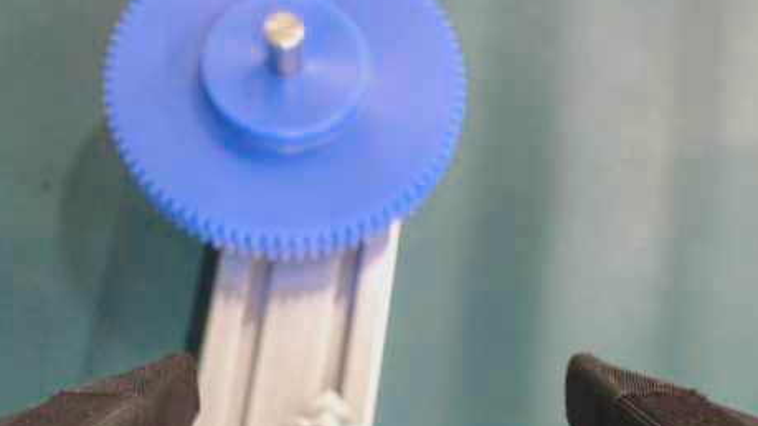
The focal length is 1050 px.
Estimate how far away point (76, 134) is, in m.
0.401
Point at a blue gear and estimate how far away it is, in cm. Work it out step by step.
Pixel: (279, 169)
Edge pixels: (106, 104), (464, 104)
Span in pixels = 464 - 106 = 358 px
Actual span ≈ 12.0 cm
Depth = focal length × actual span / span in pixels = 1050 × 12.0 / 358 = 35.2 cm
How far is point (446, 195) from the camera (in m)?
0.407
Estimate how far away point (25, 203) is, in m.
0.390
